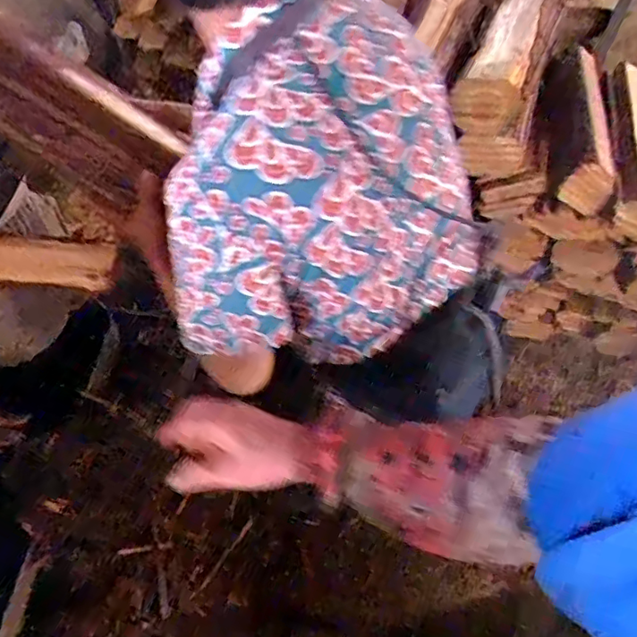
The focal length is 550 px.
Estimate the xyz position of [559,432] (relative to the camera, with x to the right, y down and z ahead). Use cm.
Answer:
(18.6, 8.8, 41.6)

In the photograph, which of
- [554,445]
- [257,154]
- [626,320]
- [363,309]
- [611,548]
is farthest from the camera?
[626,320]

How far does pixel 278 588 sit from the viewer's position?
48.93 inches

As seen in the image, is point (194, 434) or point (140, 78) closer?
point (194, 434)

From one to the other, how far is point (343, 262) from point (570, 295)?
1079mm

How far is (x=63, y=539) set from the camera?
1.147 m

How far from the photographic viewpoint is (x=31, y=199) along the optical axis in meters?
1.163

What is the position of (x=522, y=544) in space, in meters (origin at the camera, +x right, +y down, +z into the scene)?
(0.159, 0.176, 0.421)

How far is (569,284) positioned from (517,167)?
0.391 meters

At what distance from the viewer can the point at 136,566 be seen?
1190mm

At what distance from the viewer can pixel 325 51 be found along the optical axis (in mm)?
493

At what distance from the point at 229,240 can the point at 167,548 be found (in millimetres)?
960

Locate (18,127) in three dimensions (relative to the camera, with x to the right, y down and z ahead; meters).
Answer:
(-0.399, -0.254, 0.737)

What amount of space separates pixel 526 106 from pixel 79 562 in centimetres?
132.7

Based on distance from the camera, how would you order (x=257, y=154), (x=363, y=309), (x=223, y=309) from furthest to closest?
1. (x=363, y=309)
2. (x=223, y=309)
3. (x=257, y=154)

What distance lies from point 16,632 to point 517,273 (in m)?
1.336

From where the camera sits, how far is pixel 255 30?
475 millimetres

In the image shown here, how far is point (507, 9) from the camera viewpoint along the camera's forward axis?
122.9 cm

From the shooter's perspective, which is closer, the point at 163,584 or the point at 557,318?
the point at 163,584

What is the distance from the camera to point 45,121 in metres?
0.741

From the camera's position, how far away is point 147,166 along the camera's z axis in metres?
0.749

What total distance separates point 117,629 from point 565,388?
4.403 ft

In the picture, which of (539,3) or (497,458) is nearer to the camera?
(497,458)
